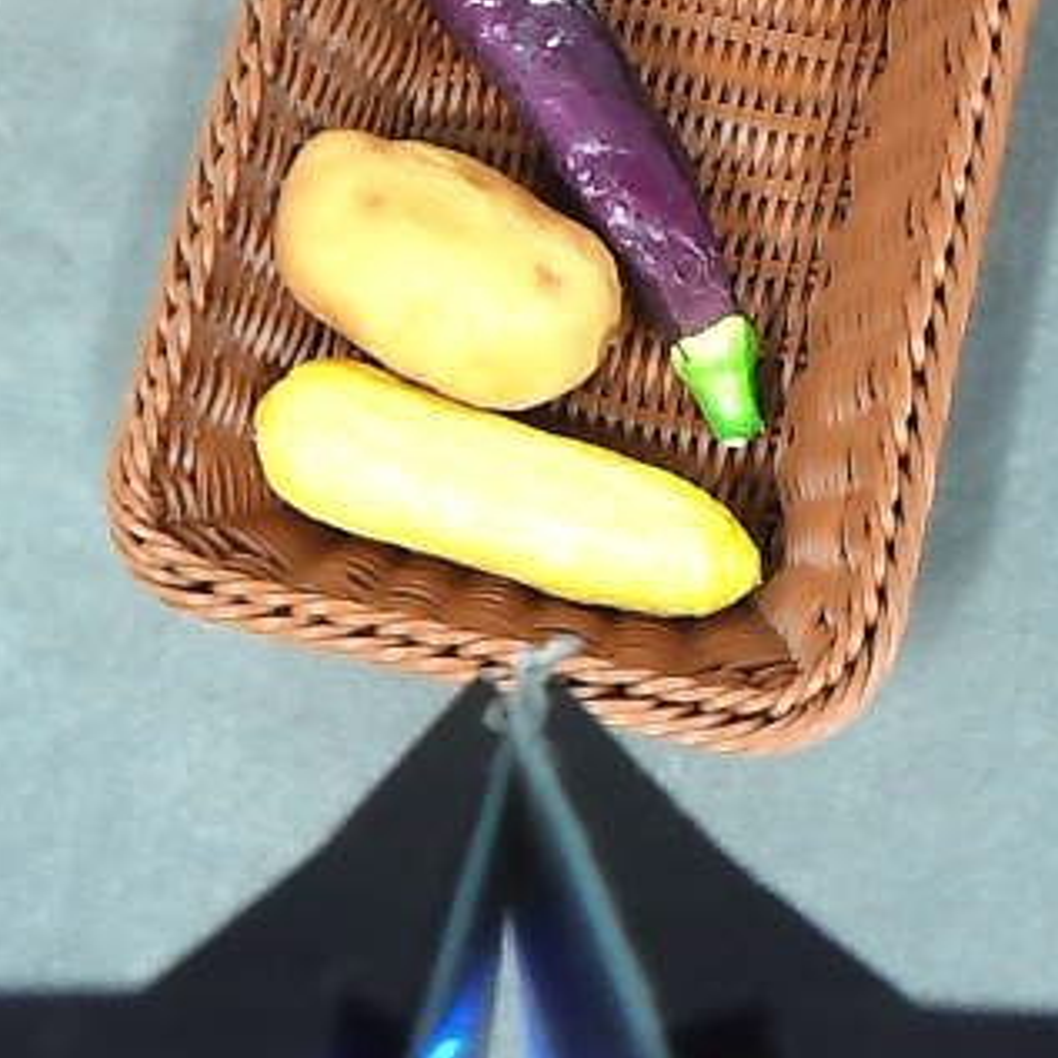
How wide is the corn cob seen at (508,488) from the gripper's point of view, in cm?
3.8 centimeters.

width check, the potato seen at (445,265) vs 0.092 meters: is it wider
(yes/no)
No.

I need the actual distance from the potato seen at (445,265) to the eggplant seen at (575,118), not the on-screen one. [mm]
55 millimeters.

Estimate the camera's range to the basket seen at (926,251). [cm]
35.4 centimeters.

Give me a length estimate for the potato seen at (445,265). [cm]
9.0 centimeters.

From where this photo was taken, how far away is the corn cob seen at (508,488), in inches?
14.4 inches.

